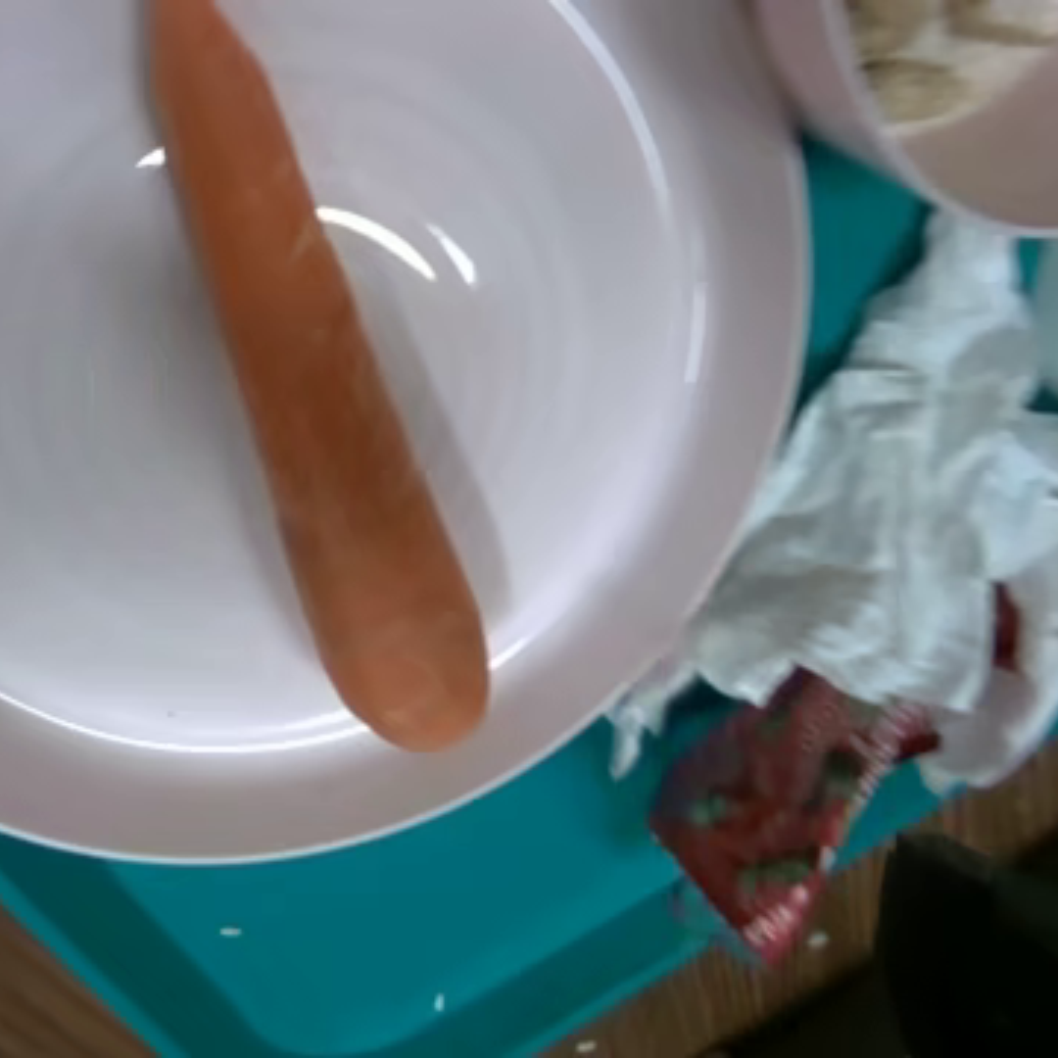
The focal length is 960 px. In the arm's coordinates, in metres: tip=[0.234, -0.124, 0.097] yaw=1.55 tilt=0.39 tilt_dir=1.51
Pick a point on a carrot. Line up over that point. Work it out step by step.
Carrot: pixel (389, 606)
Where the gripper would land: (221, 485)
Gap right in the image ≈ 0.023 m
Gap up in the image ≈ -0.017 m
Image right, in the arm's axes = (cos(yaw), sin(yaw)) = (cos(1.55), sin(1.55)) = (0.021, 1.000)
Image up, in the arm's axes = (-sin(yaw), cos(yaw)) = (-1.000, 0.021)
Move = gap right × image right + gap up × image up = 0.023 × (0.021, 1.000) + (-0.017) × (-1.000, 0.021) = (0.017, 0.023) m
Target = tip + move = (0.234, -0.124) + (0.017, 0.023) = (0.251, -0.101) m
Distance to move = √(0.017² + 0.023²) = 0.029 m
Lined up before the move (within 0.02 m)? 0.029 ≥ 0.02, so no
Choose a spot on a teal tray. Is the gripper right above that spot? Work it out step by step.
Teal tray: pixel (515, 936)
Where the gripper would land: (221, 485)
Gap right in the image ≈ 0.069 m
Gap up in the image ≈ -0.151 m
Image right, in the arm's axes = (cos(yaw), sin(yaw)) = (cos(1.55), sin(1.55)) = (0.021, 1.000)
Image up, in the arm's axes = (-sin(yaw), cos(yaw)) = (-1.000, 0.021)
Move = gap right × image right + gap up × image up = 0.069 × (0.021, 1.000) + (-0.151) × (-1.000, 0.021) = (0.152, 0.066) m
Target = tip + move = (0.234, -0.124) + (0.152, 0.066) = (0.386, -0.058) m
Distance to move = √(0.152² + 0.066²) = 0.166 m
Lined up (within 0.02 m)? 0.166 ≥ 0.02, so no
